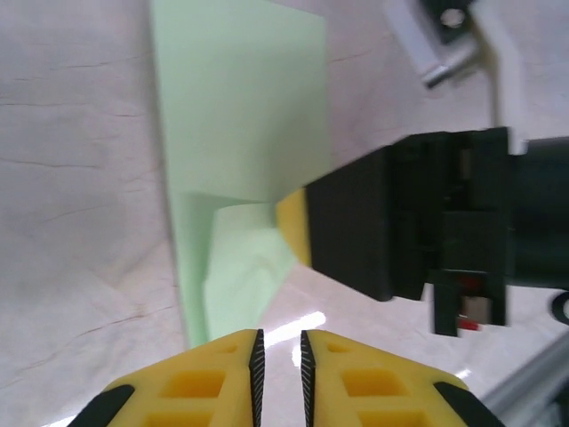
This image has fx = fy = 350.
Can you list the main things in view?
Yellow and black gripper fingers, a black robot part with a yellow tip, a folded light green sheet, a marbled surface
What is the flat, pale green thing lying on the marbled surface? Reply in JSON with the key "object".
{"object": "folded sheet or cloth"}
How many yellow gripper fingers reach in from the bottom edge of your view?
Two fingers
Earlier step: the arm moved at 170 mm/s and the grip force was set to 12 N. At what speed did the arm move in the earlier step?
The arm moved at 170 mm/s.
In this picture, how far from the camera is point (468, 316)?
111 millimeters
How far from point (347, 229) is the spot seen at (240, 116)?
84 millimeters
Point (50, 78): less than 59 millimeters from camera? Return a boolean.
false
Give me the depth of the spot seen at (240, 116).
179 millimeters
